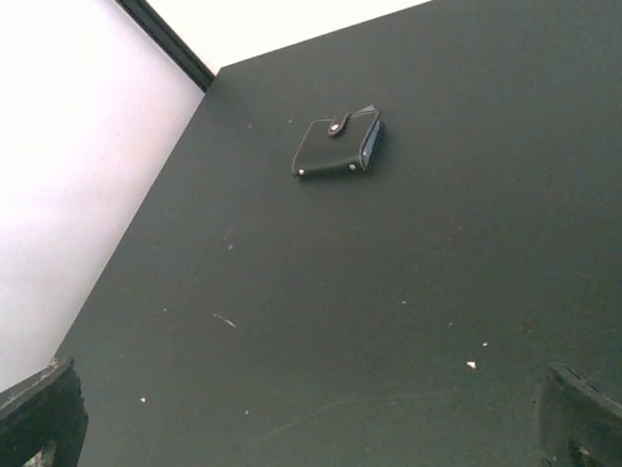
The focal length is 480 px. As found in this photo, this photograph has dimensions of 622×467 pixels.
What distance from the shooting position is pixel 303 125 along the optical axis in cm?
65.5

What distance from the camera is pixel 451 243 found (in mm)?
422

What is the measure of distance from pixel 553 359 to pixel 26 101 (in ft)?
2.528

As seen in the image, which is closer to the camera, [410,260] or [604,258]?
[604,258]

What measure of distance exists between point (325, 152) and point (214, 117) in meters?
0.335

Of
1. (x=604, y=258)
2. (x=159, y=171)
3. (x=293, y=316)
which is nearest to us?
(x=604, y=258)

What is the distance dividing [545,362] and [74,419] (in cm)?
31.9

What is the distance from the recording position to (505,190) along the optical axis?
42.1 cm

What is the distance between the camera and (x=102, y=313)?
0.685m

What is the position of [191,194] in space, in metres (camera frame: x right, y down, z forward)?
(-0.181, -0.060, 0.725)

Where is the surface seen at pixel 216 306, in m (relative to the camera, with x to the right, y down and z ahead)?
(-0.109, 0.083, 0.553)

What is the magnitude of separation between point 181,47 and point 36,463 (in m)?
0.932

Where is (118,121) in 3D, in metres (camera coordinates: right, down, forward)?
(-0.339, -0.198, 0.832)

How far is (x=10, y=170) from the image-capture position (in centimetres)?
70.5

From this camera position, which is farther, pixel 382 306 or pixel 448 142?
pixel 448 142

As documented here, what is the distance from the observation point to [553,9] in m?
0.506

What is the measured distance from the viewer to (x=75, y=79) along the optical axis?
773 millimetres

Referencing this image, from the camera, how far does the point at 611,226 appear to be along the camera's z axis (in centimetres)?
35.4

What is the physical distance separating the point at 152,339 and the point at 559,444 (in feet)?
1.840

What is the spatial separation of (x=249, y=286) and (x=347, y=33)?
1.382 ft

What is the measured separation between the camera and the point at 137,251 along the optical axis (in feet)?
2.369

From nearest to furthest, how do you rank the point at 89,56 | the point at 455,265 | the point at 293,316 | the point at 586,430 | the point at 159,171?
the point at 586,430 < the point at 455,265 < the point at 293,316 < the point at 89,56 < the point at 159,171
